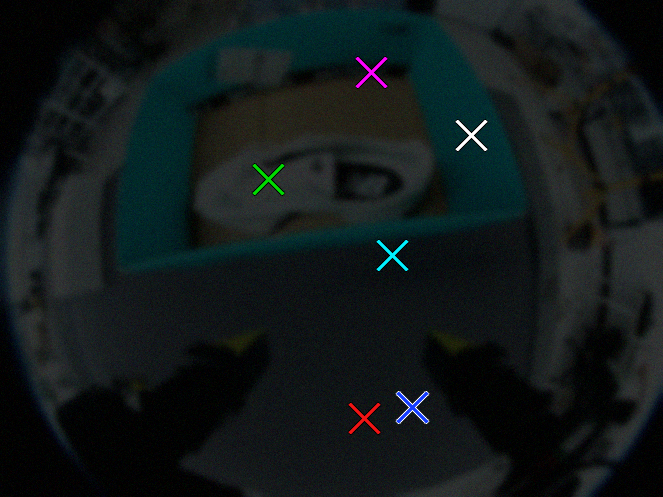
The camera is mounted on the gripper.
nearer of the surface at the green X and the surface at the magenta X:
surface at the green X
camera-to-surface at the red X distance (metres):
0.291
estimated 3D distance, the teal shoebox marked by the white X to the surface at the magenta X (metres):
0.214
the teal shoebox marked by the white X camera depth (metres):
0.180
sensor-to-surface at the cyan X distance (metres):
0.288
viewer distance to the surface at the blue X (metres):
0.290
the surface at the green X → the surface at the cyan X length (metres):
0.181
